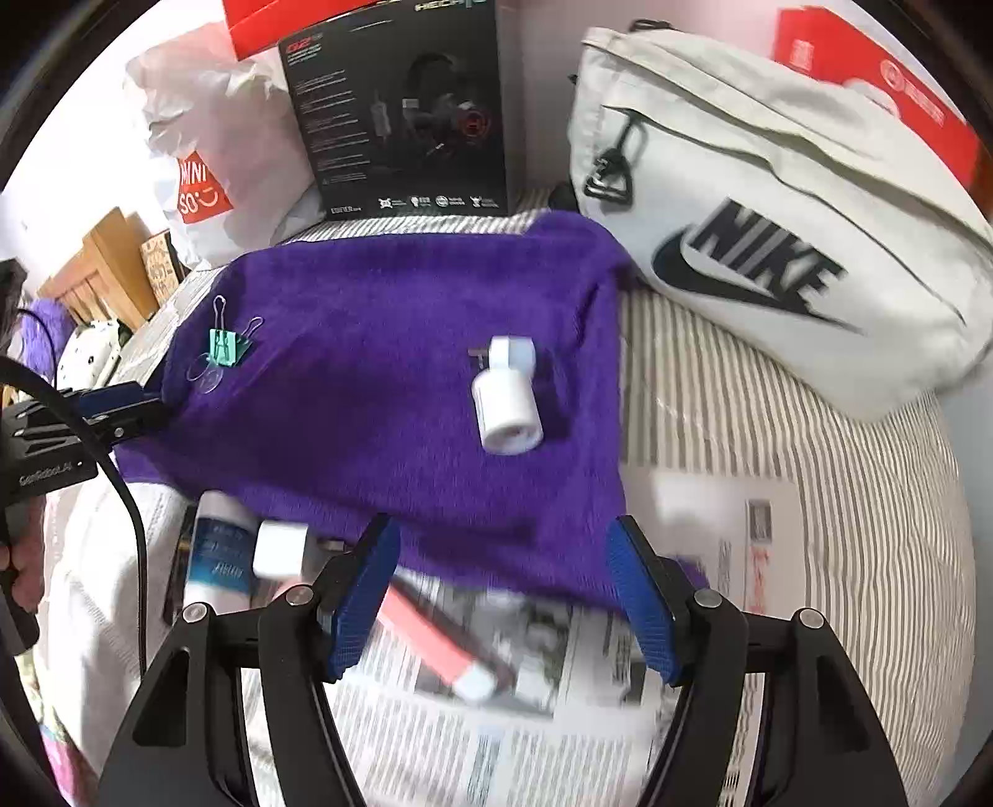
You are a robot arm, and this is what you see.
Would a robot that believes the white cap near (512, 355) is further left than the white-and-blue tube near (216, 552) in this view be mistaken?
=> yes
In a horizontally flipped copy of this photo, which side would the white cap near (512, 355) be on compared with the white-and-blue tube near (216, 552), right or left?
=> left
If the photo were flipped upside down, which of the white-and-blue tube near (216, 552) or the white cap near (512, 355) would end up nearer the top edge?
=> the white-and-blue tube
